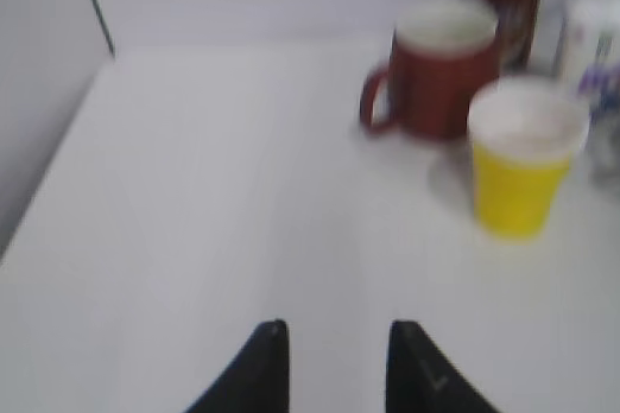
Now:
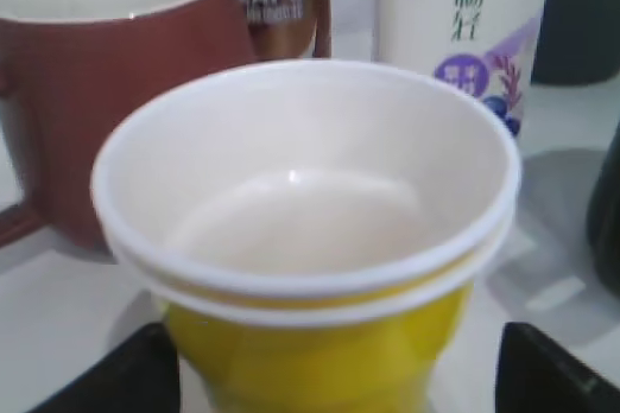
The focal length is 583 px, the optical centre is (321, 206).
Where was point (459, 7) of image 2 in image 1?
[598, 50]
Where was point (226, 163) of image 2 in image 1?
[496, 113]
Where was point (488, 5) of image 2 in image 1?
[612, 50]
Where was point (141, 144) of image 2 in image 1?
[476, 106]
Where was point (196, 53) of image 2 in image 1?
[480, 64]
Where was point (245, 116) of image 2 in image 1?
[505, 98]
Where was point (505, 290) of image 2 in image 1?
[594, 175]
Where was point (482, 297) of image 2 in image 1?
[583, 177]
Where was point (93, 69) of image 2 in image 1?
[443, 69]
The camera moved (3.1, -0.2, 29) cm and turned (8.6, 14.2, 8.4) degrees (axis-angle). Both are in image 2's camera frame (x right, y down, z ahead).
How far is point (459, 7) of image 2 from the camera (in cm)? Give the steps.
Same point in image 1: (598, 50)
Lens distortion: small
Without the rotation = (598, 50) rotated by (-8.6, -14.2, -8.4) degrees = (415, 124)
Shift in y = 124 - 7 = 117 px
Pixels from centre = 124 - 206 = -82 px
Depth = (focal length × move down - pixels from centre × move ahead) / shift = (583 × (-0.2) - (-82) × 29) / 117 = (-116.6 - (-2378)) / 117 = 2261.4 / 117 = 19.3 cm
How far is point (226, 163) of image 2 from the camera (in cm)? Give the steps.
Same point in image 1: (496, 113)
Lens distortion: small
Without the rotation = (496, 113) rotated by (-8.6, -14.2, -8.4) degrees = (337, 190)
Shift in x = 337 - 226 = 111 px
Pixels from centre = 337 - 321 = 16 px
Depth = (focal length × move right - pixels from centre × move ahead) / shift = (583 × 3.1 - 16 × 29) / 111 = (1807.3 - 464) / 111 = 1343.3 / 111 = 12.1 cm
